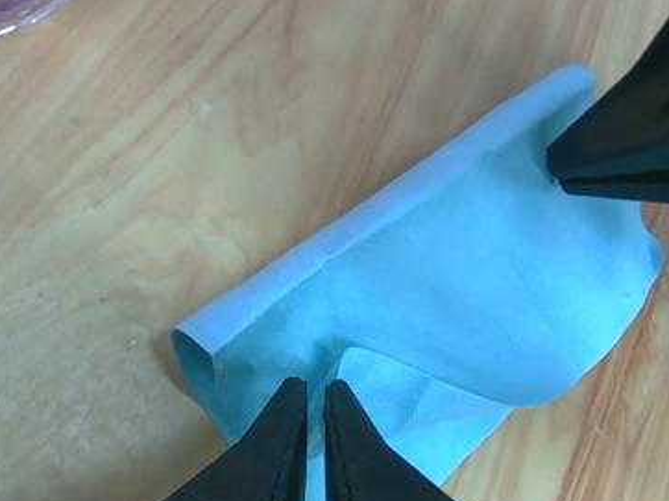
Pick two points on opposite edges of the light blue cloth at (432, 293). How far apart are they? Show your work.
True span ~ 5.8 cm
Edges: (369, 200), (511, 409)
Apparent span = sqrt((511 - 369)**2 + (409 - 200)**2) = 253 px
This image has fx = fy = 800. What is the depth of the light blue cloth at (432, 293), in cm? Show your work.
Distance from the camera = focal length * true span / apparent span = 800 * 5.8 / 253 = 18.3 cm
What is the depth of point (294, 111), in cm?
17.8
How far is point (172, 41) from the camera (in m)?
0.168
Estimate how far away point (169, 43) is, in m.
0.168
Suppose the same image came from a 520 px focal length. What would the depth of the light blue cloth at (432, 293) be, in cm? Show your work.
Distance from the camera = focal length * true span / apparent span = 520 * 5.8 / 253 = 11.9 cm
